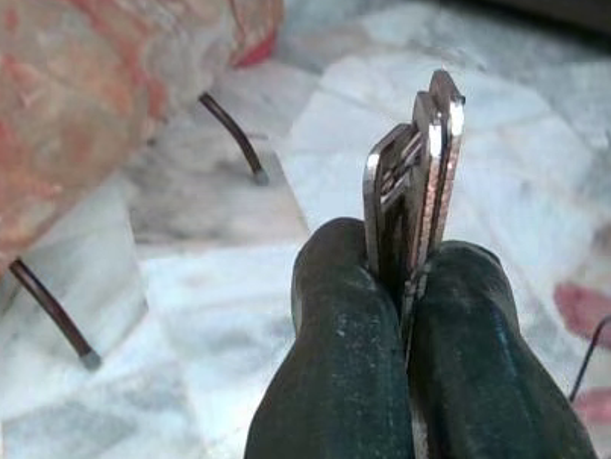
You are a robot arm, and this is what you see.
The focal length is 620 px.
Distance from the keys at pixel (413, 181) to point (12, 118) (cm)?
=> 76.3 centimeters
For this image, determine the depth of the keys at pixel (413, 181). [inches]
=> 3.1 inches
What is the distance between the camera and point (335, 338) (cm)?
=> 6.8 centimeters
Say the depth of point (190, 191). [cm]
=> 116.8 centimeters
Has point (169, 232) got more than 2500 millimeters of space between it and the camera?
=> No
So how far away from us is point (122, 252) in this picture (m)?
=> 1.087 meters
